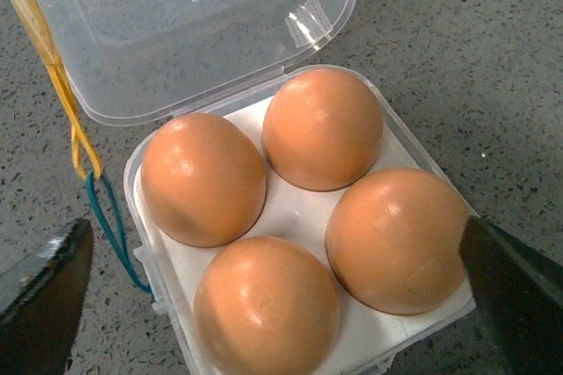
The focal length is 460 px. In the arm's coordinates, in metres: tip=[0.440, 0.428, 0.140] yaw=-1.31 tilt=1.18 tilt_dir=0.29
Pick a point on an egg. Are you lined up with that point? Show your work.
Egg: pixel (266, 305)
Where the gripper would land, going straight down: (266, 277)
Gap right in the image ≈ 0.000 m
Gap up in the image ≈ -0.007 m
Image right, in the arm's axes = (cos(yaw), sin(yaw)) = (cos(-1.31), sin(-1.31)) = (0.258, -0.966)
Image up, in the arm's axes = (-sin(yaw), cos(yaw)) = (0.966, 0.258)
Move = gap right × image right + gap up × image up = 0.000 × (0.258, -0.966) + (-0.007) × (0.966, 0.258) = (-0.007, -0.002) m
Target = tip + move = (0.440, 0.428) + (-0.007, -0.002) = (0.433, 0.426) m
Length of the move = √((-0.007)² + (-0.002)²) = 0.007 m
Lined up (within 0.02 m)? 0.007 < 0.02, so yes
